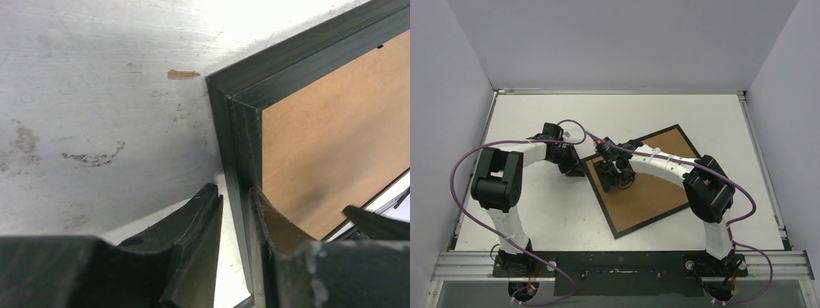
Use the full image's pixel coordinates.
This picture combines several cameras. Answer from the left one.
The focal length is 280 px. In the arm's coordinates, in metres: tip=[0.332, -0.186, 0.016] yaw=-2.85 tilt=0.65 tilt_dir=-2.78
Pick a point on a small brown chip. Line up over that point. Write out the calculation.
Small brown chip: pixel (182, 74)
Going straight down, the gripper lands at: (233, 188)
Error right in the image ≈ -0.013 m
Error up in the image ≈ 0.070 m
Image right, in the arm's axes = (cos(yaw), sin(yaw)) = (cos(-2.85), sin(-2.85)) = (-0.958, -0.287)
Image up, in the arm's axes = (-sin(yaw), cos(yaw)) = (0.287, -0.958)
Move = error right · image right + error up · image up = -0.013 · (-0.958, -0.287) + 0.070 · (0.287, -0.958) = (0.033, -0.063) m
New position = tip + move = (0.332, -0.186) + (0.033, -0.063) = (0.365, -0.249) m
Length of the move = √(0.033² + (-0.063)²) = 0.071 m
Lined up to begin with (within 0.02 m)? 0.071 ≥ 0.02, so no
